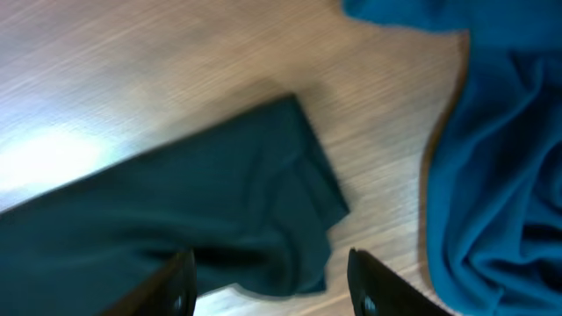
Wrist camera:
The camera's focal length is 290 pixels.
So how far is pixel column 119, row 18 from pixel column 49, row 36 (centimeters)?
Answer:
About 5.0 centimeters apart.
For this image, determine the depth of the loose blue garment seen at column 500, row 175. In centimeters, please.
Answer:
19.1 centimeters, roughly.
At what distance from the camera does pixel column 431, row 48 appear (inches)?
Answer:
That's 7.4 inches.
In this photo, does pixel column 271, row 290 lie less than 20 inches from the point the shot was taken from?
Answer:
yes
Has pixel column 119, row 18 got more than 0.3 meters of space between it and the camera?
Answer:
no
